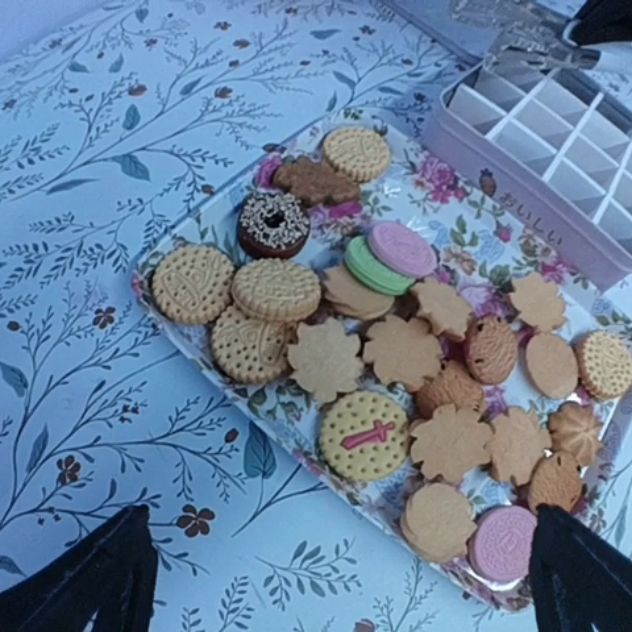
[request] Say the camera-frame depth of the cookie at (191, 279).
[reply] About 9.5 inches.
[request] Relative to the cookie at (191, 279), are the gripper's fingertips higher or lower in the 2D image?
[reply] Lower.
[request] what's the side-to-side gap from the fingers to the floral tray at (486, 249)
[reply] Right by 3.8 inches.
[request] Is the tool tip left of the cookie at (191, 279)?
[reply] No.
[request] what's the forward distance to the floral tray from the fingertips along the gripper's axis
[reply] About 8.7 inches.
